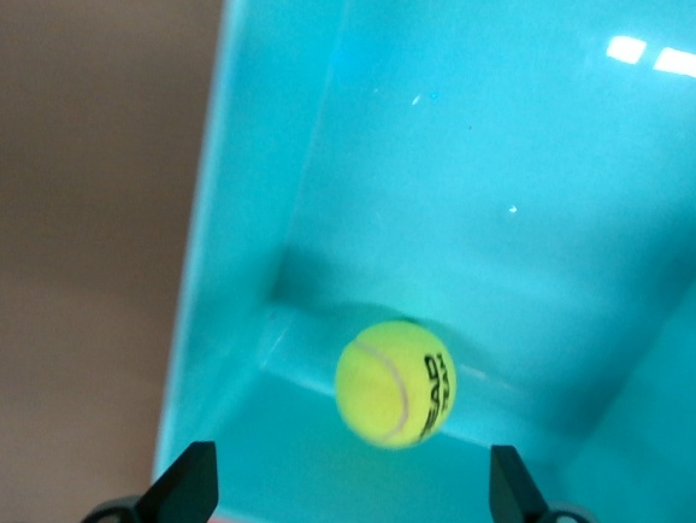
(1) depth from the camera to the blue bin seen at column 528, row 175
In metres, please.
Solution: 0.235 metres.
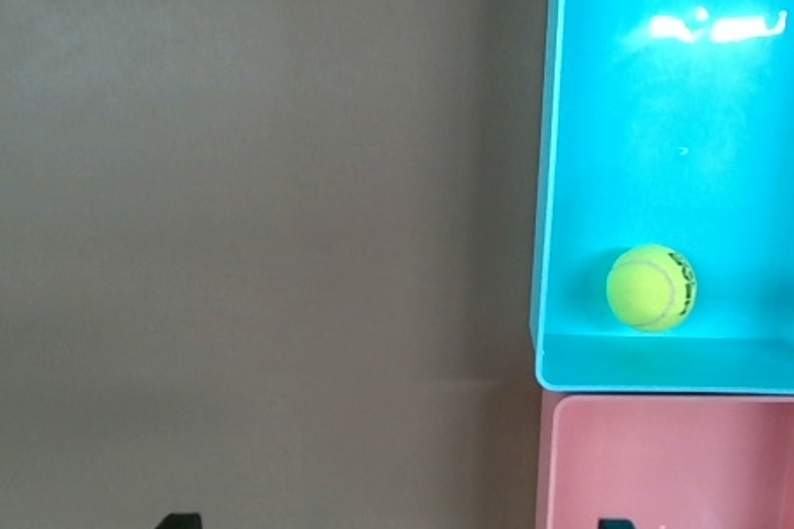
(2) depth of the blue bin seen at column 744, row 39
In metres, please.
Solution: 0.503 metres.
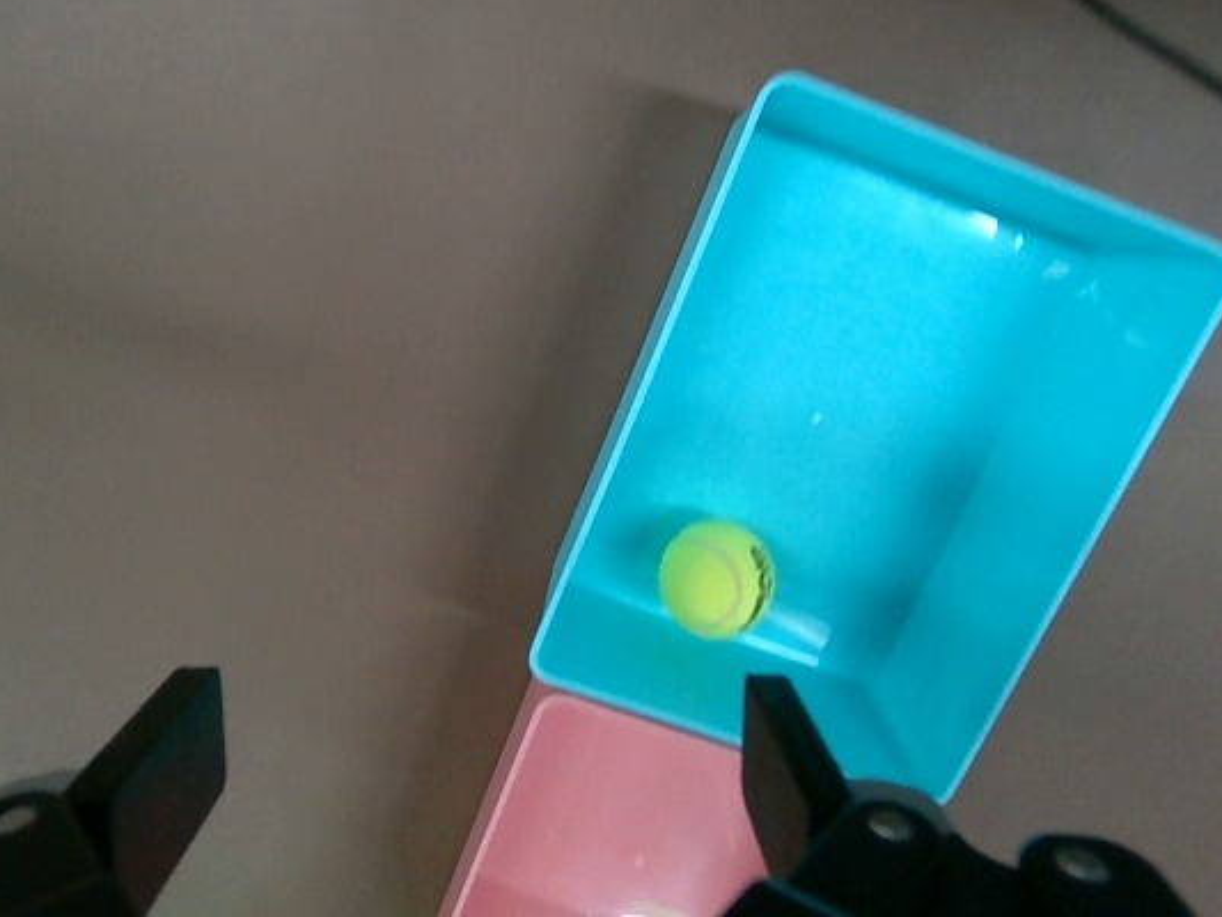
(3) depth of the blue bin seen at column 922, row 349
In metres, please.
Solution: 0.515 metres.
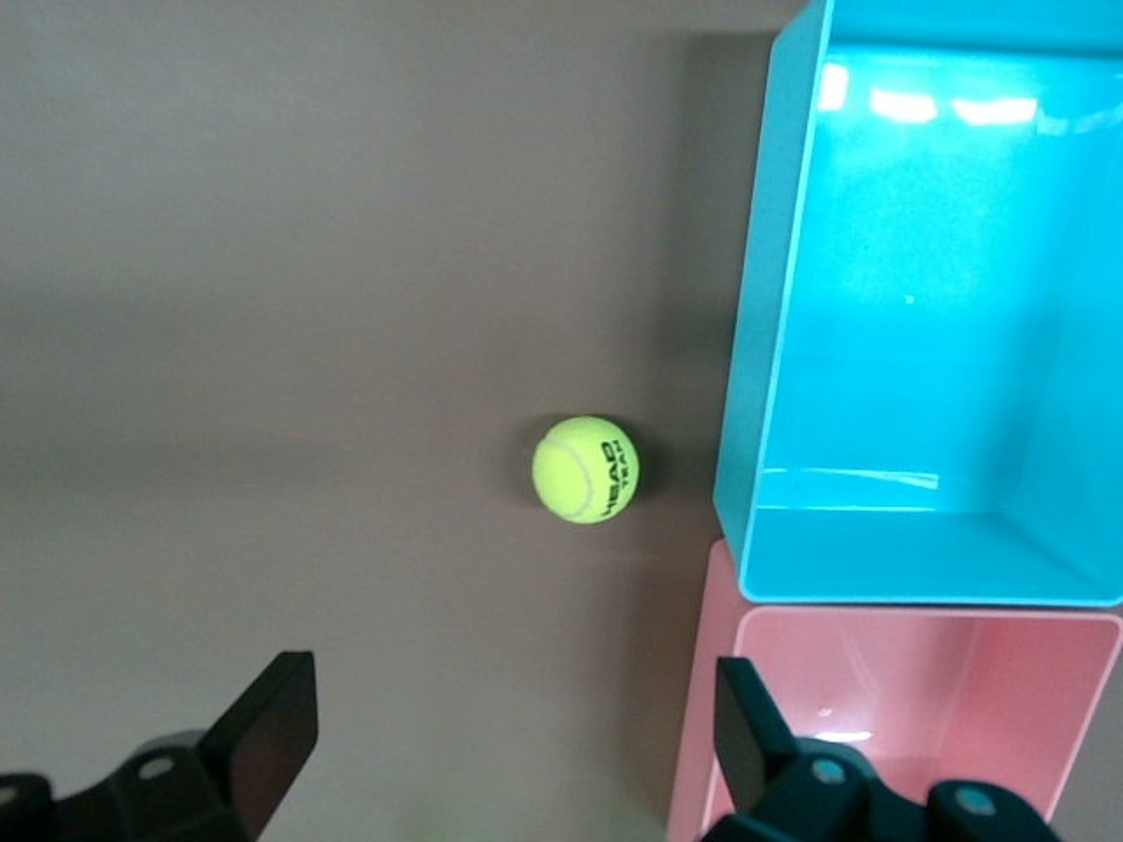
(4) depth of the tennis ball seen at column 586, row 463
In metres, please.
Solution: 0.401 metres.
